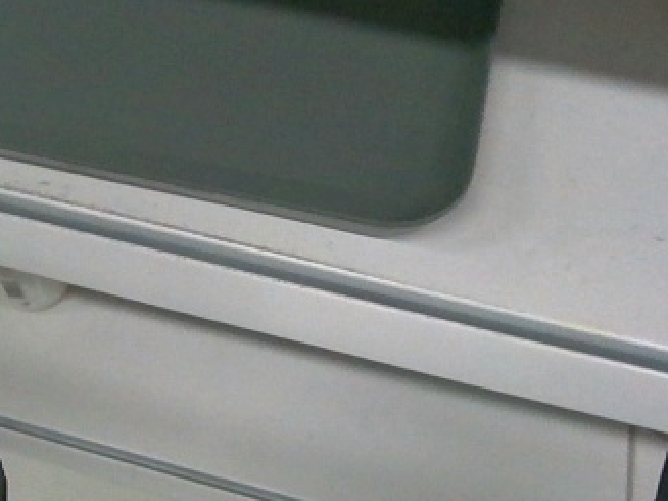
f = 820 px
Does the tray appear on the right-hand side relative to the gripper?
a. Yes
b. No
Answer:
b.
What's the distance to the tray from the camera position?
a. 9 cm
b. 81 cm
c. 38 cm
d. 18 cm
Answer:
c.
